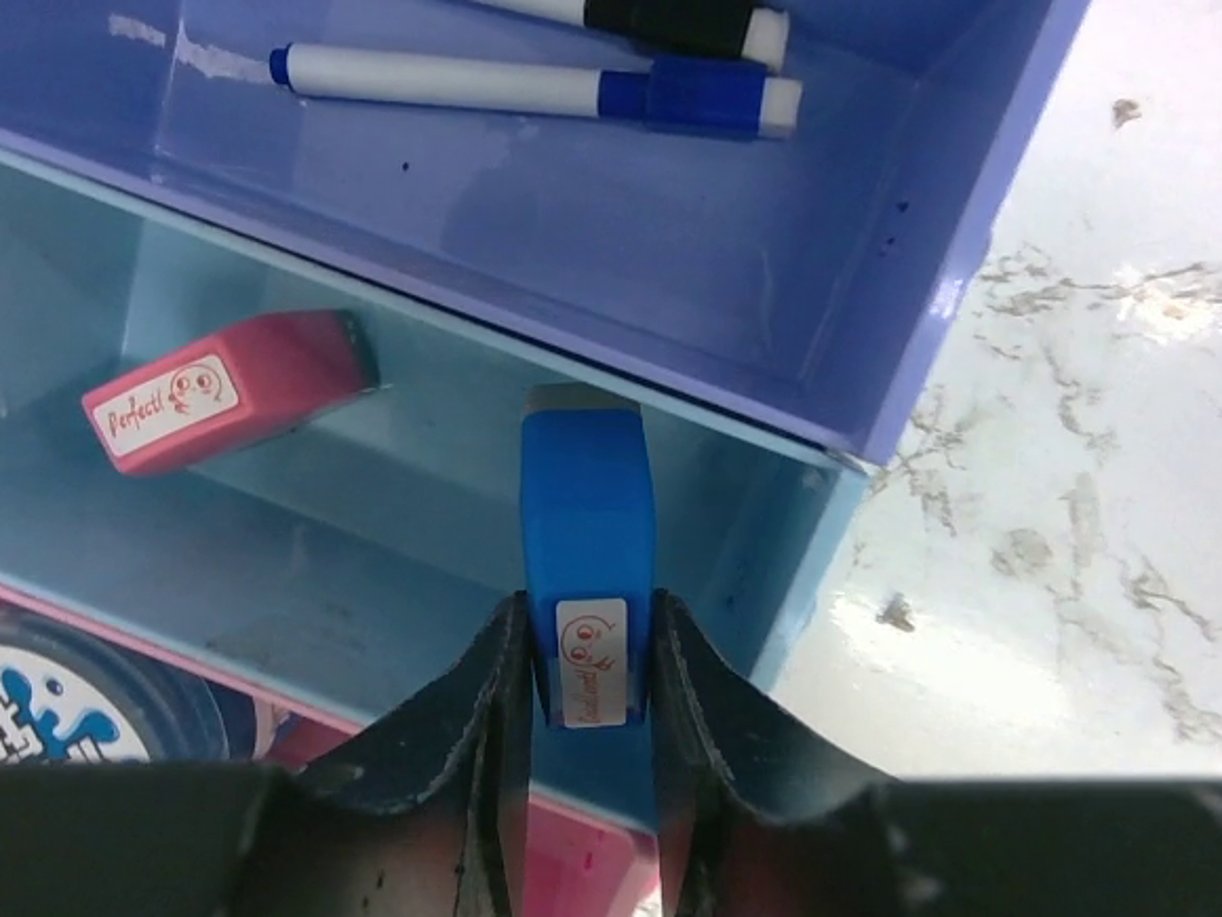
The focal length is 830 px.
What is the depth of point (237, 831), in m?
0.04
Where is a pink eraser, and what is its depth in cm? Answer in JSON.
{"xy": [247, 380], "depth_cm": 15.3}
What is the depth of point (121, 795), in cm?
3.4
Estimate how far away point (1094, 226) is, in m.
0.17
